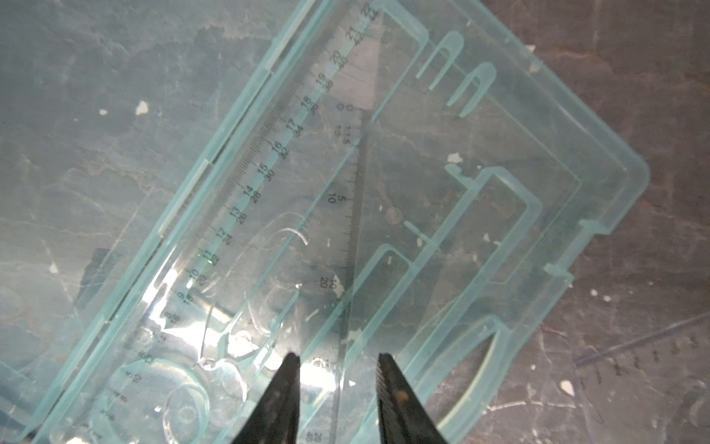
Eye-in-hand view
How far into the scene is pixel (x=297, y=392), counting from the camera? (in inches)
3.3in

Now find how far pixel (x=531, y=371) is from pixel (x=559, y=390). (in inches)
0.7in

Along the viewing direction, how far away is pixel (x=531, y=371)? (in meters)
0.123m

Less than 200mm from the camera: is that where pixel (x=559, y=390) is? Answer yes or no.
yes

